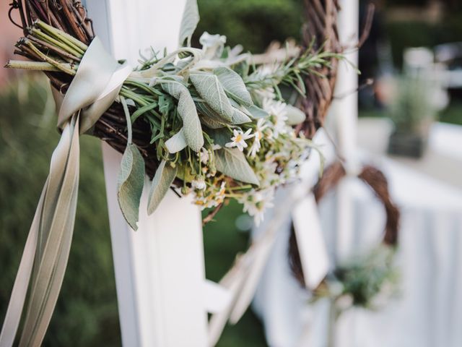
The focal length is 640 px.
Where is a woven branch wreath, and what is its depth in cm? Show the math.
Position in the image: (365, 266)
Edges: (354, 305), (365, 166)
Size in the image = √((365 - 354)² + (305 - 166)²) = 139 px
True size ≈ 25.6 cm
Distance from the camera = focal length × true size / size in the image = 640 × 25.6 / 139 = 117.9 cm
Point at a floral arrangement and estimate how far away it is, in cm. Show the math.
Position in the image: (362, 280)
Edges: (312, 301), (395, 266)
Size in the image = √((395 - 312)² + (301 - 266)²) = 90 px
True size ≈ 16.8 cm
Distance from the camera = focal length × true size / size in the image = 640 × 16.8 / 90 = 119.5 cm
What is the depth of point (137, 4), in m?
0.746
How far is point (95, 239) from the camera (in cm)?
129.2
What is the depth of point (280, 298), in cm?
155.2
